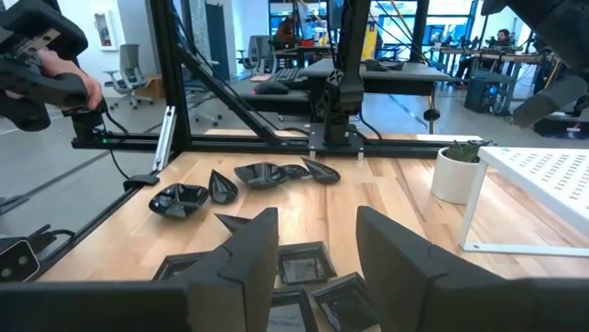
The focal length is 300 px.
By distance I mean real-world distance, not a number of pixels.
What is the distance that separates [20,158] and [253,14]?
352.7cm

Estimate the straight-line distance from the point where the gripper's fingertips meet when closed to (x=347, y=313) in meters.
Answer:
0.224

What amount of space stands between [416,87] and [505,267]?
672mm

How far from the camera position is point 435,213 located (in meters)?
0.468

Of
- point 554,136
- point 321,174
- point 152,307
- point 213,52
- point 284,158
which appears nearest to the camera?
point 152,307

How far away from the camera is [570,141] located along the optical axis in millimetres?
3230

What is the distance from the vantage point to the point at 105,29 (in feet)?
14.027

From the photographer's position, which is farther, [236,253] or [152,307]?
[236,253]

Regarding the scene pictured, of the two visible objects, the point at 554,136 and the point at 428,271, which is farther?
the point at 554,136

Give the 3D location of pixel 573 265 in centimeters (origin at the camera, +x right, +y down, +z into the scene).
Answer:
(34.4, 11.8, 36.1)

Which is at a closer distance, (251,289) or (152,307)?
(152,307)

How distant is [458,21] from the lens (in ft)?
14.111

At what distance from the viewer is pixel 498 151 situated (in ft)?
1.069

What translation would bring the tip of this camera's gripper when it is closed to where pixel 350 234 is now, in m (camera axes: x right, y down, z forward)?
(0.071, 0.075, 0.309)

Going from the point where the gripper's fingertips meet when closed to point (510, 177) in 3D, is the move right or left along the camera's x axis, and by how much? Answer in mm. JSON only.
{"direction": "right", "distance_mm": 204}

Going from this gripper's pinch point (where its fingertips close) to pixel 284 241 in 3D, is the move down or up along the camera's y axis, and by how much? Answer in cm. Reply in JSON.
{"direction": "down", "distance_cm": 8.1}

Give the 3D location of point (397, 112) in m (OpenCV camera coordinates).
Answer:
(1.511, -0.805, 4.291)

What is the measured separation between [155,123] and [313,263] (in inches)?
137.27

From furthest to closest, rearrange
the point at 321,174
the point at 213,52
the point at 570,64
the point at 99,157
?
the point at 213,52 → the point at 99,157 → the point at 321,174 → the point at 570,64

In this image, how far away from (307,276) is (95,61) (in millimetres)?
5292

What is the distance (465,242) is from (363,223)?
377 millimetres

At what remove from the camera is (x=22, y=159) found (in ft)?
9.207

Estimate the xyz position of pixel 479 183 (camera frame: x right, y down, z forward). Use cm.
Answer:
(21.9, 1.7, 34.6)

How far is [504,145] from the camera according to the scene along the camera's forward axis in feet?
9.839

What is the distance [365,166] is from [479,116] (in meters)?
4.237

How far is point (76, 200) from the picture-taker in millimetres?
2115

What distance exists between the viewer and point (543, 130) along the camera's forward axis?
3439 mm
